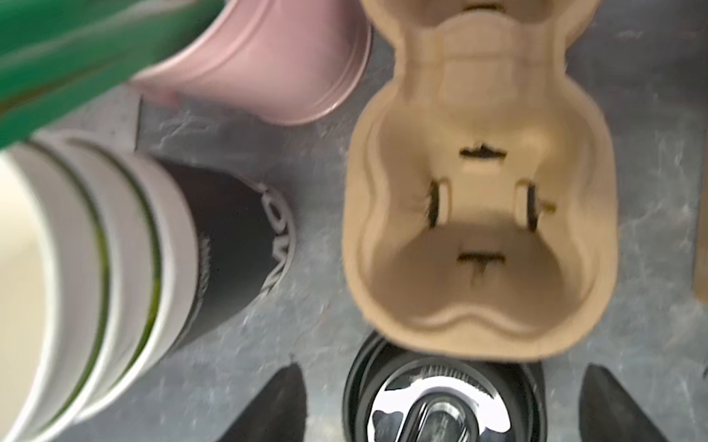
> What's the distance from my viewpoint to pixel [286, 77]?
205mm
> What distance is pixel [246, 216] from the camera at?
220mm
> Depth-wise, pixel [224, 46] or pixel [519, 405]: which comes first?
pixel [224, 46]
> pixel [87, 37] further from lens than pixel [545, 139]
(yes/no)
no
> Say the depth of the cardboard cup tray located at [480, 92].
174mm
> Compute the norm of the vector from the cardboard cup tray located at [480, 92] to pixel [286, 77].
86mm
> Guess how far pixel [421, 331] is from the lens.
186mm
